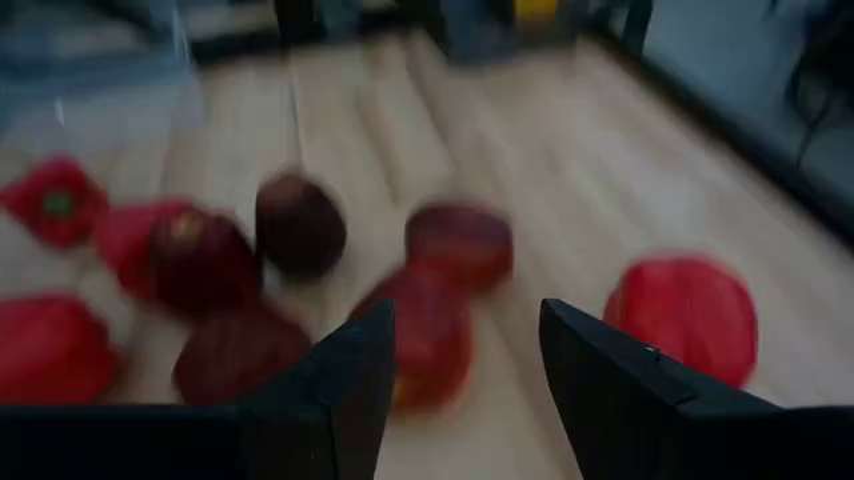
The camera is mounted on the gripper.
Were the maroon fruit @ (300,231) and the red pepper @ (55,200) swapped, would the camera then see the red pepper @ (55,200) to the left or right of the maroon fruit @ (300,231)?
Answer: right
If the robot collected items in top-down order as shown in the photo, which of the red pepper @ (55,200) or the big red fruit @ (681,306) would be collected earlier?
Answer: the red pepper
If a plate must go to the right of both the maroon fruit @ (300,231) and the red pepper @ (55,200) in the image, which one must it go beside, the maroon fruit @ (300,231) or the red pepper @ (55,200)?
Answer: the maroon fruit
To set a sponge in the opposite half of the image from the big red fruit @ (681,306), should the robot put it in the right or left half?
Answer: left
